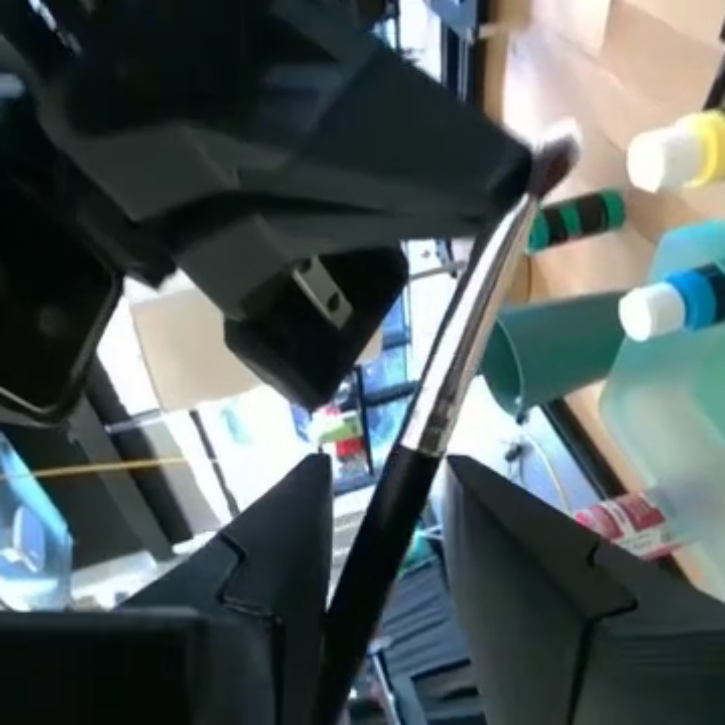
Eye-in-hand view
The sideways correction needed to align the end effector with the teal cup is 158mm to the right.
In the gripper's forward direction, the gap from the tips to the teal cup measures 357mm.
